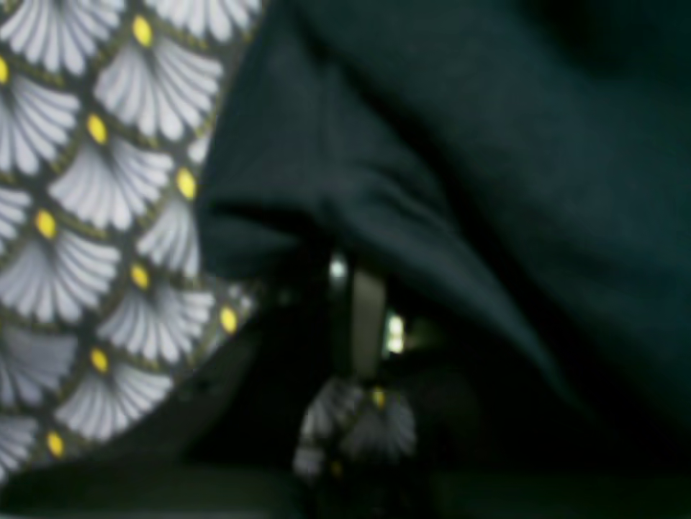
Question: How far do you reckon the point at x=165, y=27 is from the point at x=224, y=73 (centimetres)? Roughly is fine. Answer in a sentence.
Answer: The estimated distance from the point at x=224, y=73 to the point at x=165, y=27 is 2 cm.

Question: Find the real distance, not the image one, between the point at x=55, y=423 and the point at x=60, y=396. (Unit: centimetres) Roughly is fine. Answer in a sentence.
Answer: The segment joining the point at x=55, y=423 and the point at x=60, y=396 has a length of 1 cm.

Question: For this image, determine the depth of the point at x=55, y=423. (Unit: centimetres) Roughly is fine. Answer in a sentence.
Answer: Relative to the camera, the point at x=55, y=423 sits at a depth of 12 cm.

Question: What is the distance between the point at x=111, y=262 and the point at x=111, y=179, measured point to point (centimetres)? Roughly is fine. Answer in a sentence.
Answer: The vector from the point at x=111, y=262 to the point at x=111, y=179 has a length of 2 cm.

